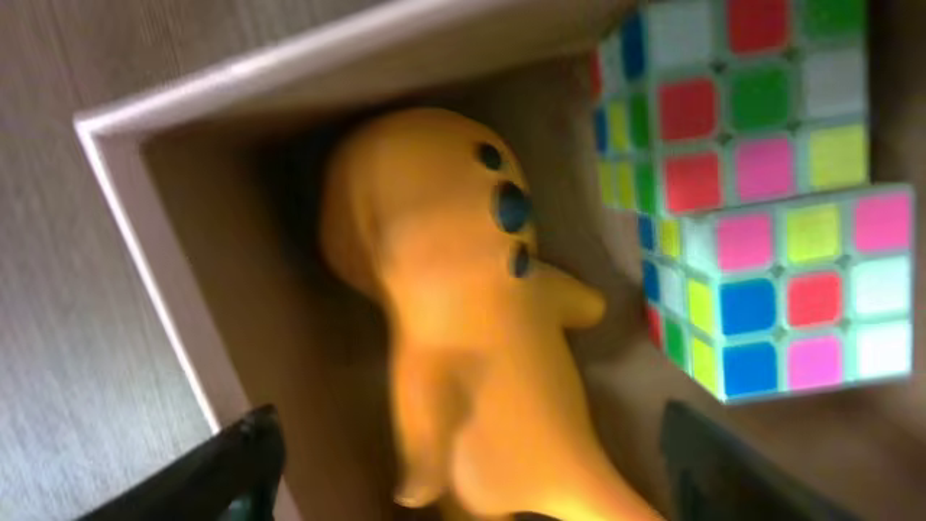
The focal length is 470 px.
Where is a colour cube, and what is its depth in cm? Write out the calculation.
Location: (779, 277)
Endpoints: (773, 203), (798, 391)
Apparent size = √((798 - 773)² + (391 - 203)²) = 190 px
Physical size ≈ 5.7 cm
Depth = focal length · physical size / apparent size = 470 · 5.7 / 190 = 14.1 cm
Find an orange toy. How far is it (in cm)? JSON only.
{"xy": [428, 245], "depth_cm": 13.8}
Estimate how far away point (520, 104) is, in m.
0.18
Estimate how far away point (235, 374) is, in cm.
10.1
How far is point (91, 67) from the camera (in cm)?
18.0
